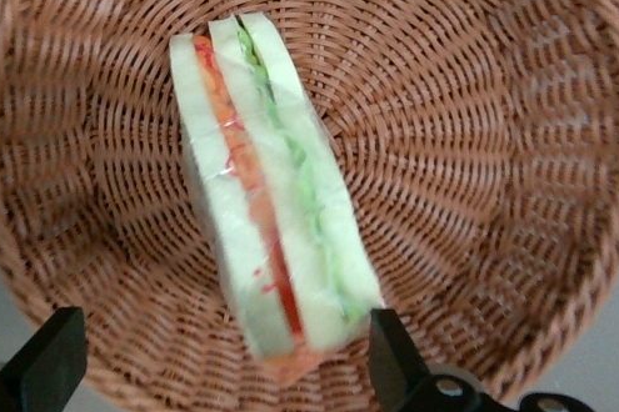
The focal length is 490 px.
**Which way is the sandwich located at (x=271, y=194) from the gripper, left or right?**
right

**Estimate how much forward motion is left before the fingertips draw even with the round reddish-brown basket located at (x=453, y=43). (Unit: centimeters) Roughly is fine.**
9

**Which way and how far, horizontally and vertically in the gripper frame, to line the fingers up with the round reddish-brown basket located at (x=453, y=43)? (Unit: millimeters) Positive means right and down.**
(103, -97)

